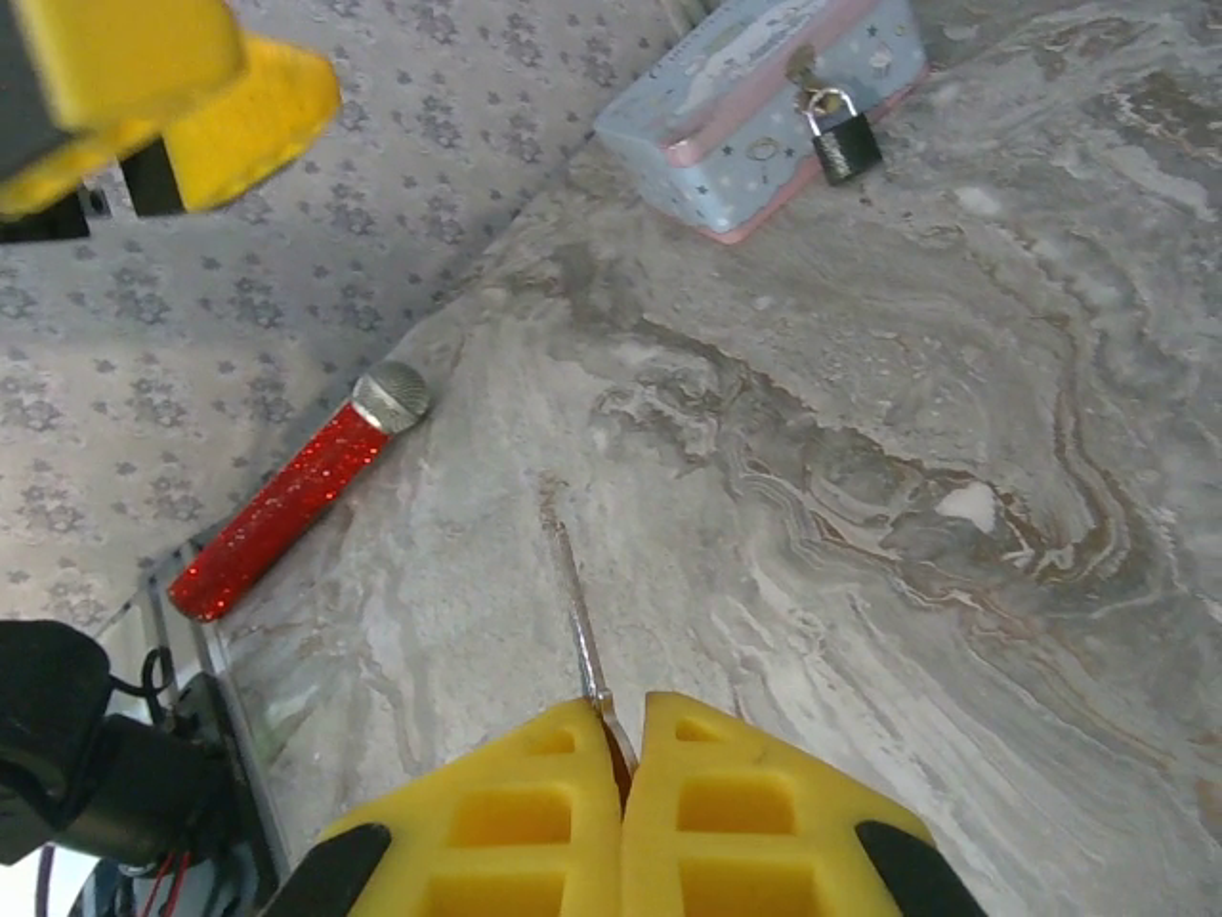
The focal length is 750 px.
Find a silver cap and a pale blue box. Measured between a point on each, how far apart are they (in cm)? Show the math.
Silver cap: pixel (394, 396), depth ≈ 51.6 cm
Pale blue box: pixel (760, 77), depth ≈ 41.0 cm
Difference in the image plane ≈ 28.7 cm
Depth difference = 51.6 - 41.0 = 10.6 cm
Total distance = √(difference in the image plane² + depth difference²) = √(28.7² + 10.6²) = 30.6 cm
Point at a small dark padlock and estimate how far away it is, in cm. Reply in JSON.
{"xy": [841, 138], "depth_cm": 42.2}
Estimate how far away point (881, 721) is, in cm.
24.0
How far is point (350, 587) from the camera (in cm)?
46.2
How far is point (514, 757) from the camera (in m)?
0.076
